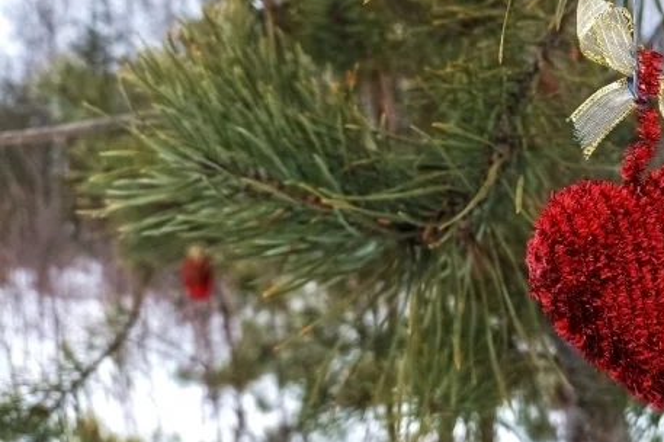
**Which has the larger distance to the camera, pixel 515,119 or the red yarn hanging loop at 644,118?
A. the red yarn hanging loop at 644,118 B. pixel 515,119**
B. pixel 515,119

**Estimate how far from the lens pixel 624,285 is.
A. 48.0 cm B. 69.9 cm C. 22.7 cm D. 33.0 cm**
A. 48.0 cm

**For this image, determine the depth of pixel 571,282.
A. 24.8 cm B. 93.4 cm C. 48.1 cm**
C. 48.1 cm

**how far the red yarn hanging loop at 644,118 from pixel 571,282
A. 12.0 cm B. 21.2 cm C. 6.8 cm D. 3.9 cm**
C. 6.8 cm

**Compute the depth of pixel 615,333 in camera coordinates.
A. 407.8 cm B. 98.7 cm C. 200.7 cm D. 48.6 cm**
D. 48.6 cm

